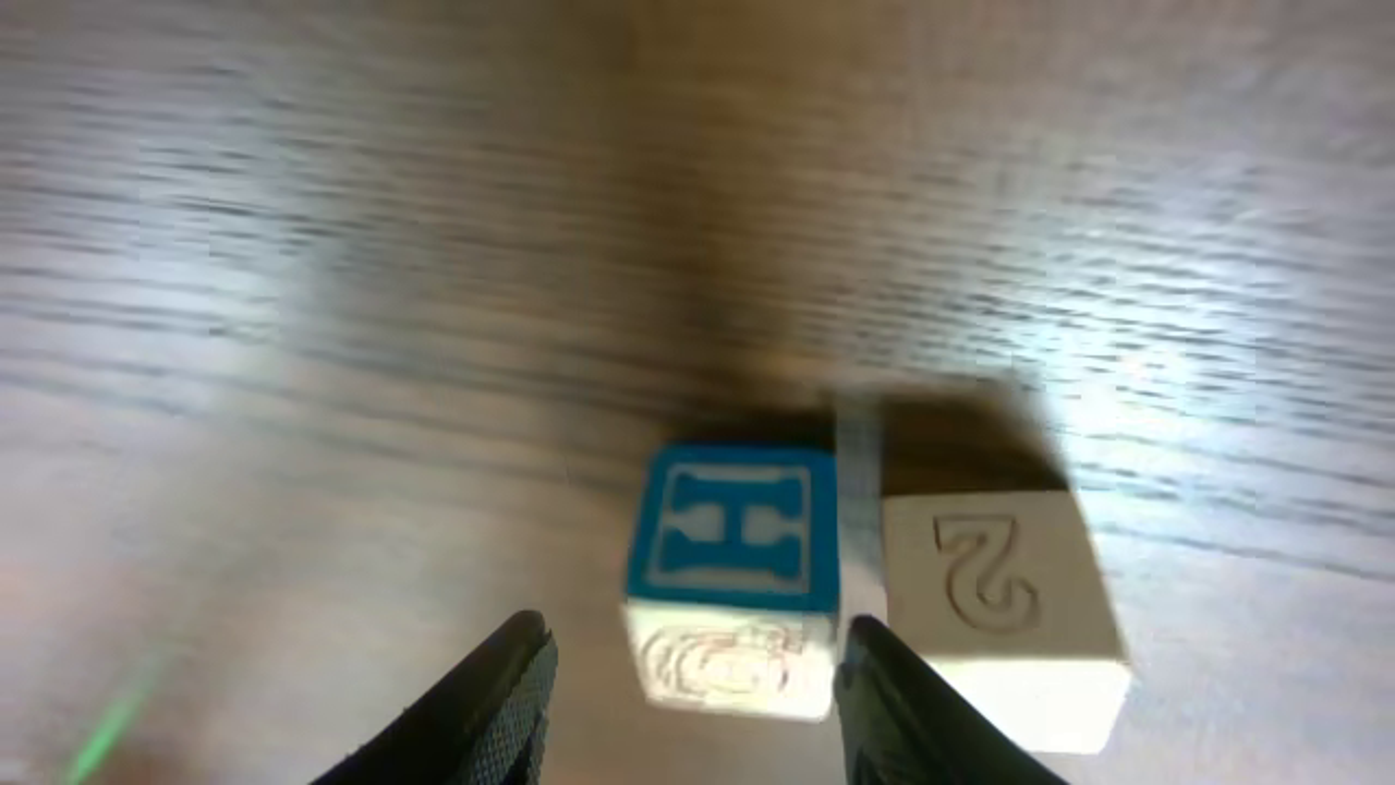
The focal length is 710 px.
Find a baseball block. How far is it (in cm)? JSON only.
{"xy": [733, 548], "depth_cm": 10.2}
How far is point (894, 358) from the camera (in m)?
0.102
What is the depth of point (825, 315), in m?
0.099
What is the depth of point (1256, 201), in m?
0.081
